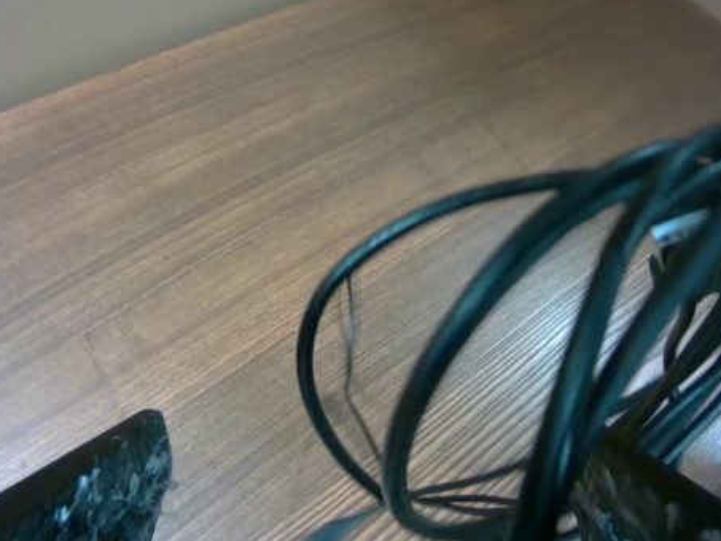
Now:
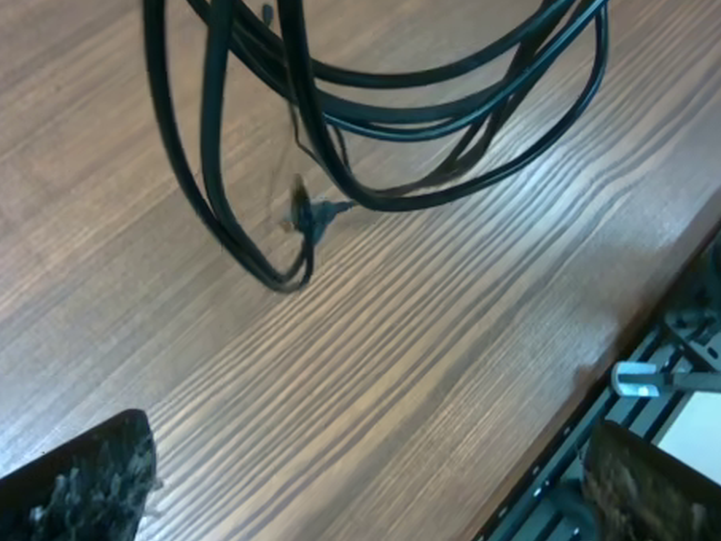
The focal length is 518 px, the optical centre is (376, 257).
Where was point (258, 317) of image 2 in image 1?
[314, 495]
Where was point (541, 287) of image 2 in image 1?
hidden
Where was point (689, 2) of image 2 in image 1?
out of view
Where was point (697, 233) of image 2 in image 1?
out of view
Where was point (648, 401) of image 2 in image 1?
out of view
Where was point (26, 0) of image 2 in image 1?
[154, 182]
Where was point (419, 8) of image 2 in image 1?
[485, 207]
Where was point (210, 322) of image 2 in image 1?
[268, 495]
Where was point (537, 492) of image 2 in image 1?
out of view
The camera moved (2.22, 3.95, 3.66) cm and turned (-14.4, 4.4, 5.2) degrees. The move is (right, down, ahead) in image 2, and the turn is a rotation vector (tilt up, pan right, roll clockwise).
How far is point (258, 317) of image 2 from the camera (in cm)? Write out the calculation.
In image 1: (314, 495)
Lens distortion: small
Corrected for the turn = (314, 495) rotated by (14.4, -4.4, -5.2) degrees = (294, 359)
Shift in y = 359 - 317 = 42 px
Pixels from centre = 359 - 257 = 102 px
Depth = (focal length × move down - pixels from centre × move ahead) / shift = (518 × 3.95 - 102 × 3.66) / 42 = (2046.1 - 373.32) / 42 = 1672.78 / 42 = 39.8 cm
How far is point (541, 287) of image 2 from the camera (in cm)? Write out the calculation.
In image 1: hidden, so can't triangulate
Depth ≈ 44.0 cm
